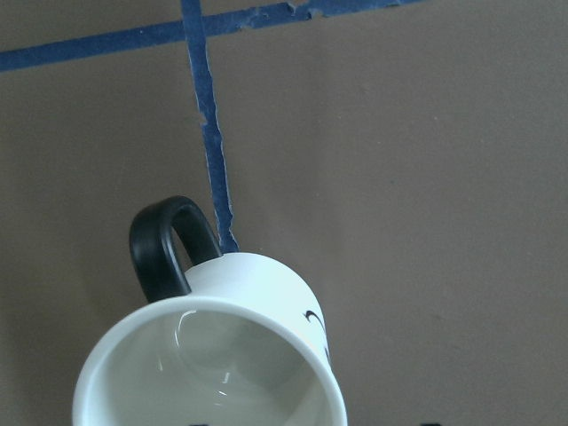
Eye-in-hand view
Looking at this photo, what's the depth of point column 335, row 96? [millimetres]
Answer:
204 millimetres
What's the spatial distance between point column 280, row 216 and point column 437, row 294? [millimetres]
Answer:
93 millimetres
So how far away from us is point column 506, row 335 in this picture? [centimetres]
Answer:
21.9 centimetres
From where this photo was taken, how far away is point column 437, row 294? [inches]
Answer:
8.6 inches
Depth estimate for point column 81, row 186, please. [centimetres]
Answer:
21.9 centimetres
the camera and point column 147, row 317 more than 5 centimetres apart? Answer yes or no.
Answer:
yes
